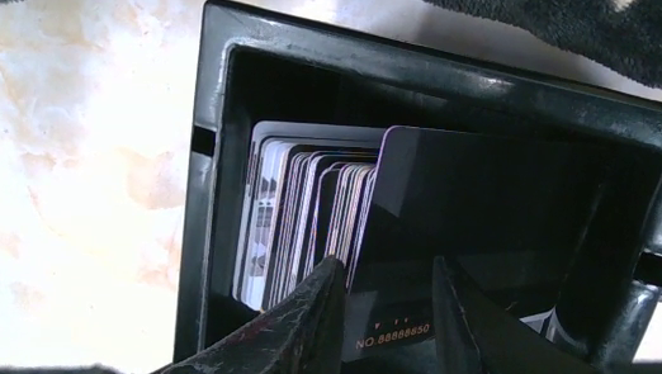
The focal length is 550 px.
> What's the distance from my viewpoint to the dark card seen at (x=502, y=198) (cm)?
Maybe 15 centimeters.
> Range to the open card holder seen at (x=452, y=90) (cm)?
13 centimeters, roughly.
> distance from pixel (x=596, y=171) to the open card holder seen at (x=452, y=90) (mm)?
I get 65 millimeters.
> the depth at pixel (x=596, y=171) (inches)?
It's roughly 6 inches from the lens.
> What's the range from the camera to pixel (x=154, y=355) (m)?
It's 0.28 meters away.
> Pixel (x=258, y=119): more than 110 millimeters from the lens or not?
Yes.
